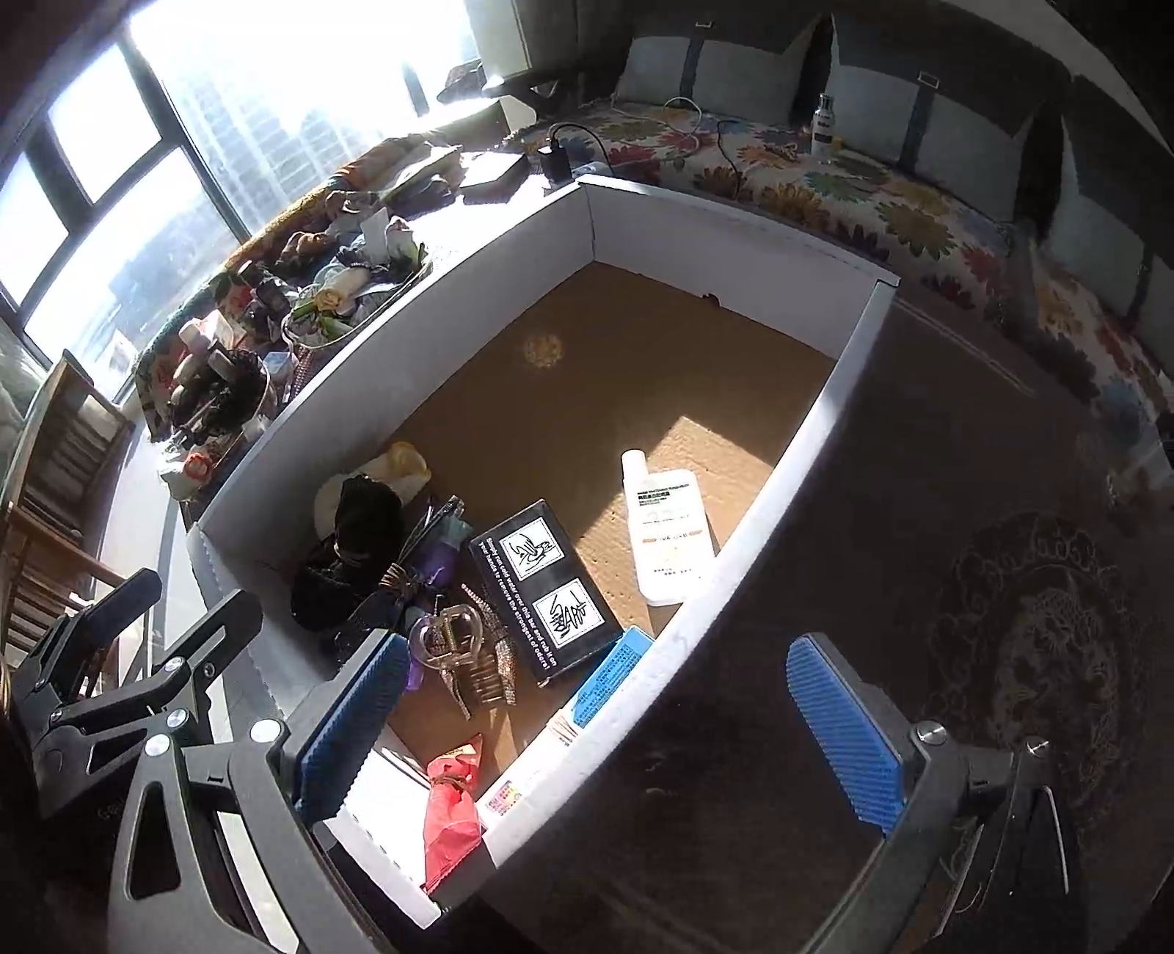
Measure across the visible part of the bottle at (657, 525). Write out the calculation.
Actual span ≈ 4.8 cm
Endpoints: (630, 530), (705, 518)
Span in the image = sqrt((705 - 630)^2 + (530 - 518)^2) = 76 px
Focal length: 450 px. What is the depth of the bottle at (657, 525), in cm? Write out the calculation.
Depth = focal length * actual span / span in the image = 450 * 4.8 / 76 = 28.4 cm
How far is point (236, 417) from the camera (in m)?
0.461
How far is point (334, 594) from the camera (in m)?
0.247
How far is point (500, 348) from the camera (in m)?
0.395
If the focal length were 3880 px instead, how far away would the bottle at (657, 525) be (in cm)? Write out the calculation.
Depth = focal length * actual span / span in the image = 3880 * 4.8 / 76 = 245.1 cm
